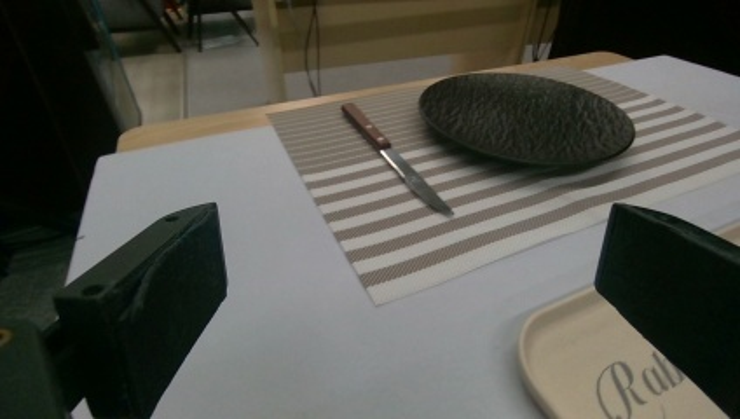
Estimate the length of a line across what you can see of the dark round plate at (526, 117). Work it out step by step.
True span ≈ 20.2 cm
Edges: (420, 109), (634, 130)
Span in pixels = sqrt((634 - 420)^2 + (130 - 109)^2) = 215 px
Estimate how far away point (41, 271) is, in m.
1.12
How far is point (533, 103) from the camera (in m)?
0.43
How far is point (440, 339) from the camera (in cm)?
21.0
